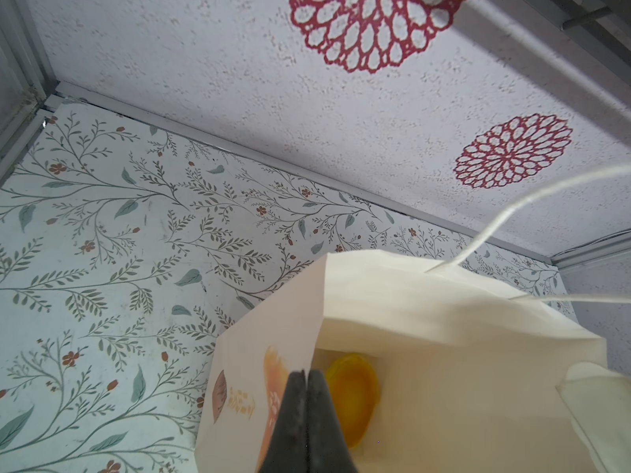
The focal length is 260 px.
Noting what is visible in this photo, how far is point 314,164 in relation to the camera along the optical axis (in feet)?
1.700

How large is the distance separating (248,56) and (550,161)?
0.550 m

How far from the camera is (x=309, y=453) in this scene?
64 mm

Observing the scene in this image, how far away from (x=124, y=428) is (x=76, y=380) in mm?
64

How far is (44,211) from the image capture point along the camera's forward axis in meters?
0.295

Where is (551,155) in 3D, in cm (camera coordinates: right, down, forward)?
(42.2, -13.5, 48.8)

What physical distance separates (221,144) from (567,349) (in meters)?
0.466

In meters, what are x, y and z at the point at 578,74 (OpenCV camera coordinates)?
(0.351, -0.202, 0.365)

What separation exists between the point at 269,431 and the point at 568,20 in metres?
0.348

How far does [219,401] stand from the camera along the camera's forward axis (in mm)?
216

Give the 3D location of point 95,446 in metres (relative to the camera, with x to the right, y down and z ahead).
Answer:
(-0.207, 0.186, 0.242)

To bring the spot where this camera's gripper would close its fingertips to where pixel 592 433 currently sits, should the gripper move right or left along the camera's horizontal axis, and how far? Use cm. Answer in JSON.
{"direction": "right", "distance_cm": 15.6}

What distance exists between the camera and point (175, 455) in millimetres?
265

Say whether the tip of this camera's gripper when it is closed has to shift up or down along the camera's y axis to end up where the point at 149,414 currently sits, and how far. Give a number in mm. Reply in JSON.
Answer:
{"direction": "down", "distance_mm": 121}

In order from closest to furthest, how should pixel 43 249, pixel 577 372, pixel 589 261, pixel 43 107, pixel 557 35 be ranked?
pixel 577 372
pixel 43 249
pixel 557 35
pixel 43 107
pixel 589 261

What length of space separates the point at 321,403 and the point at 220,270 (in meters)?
0.309

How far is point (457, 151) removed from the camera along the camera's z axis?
0.489 m

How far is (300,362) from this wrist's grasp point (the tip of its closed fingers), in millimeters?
8

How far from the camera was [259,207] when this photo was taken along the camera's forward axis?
420 millimetres

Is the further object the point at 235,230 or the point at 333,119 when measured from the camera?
the point at 333,119

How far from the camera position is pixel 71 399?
0.811ft

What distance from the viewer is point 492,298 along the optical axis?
170mm

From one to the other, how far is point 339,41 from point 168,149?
11.11 inches

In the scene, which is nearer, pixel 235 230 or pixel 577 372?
pixel 577 372

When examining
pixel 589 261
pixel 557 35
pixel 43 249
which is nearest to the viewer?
pixel 43 249

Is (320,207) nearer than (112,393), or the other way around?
(112,393)

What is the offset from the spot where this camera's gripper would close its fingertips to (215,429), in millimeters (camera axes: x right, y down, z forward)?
(-77, 97, 119)
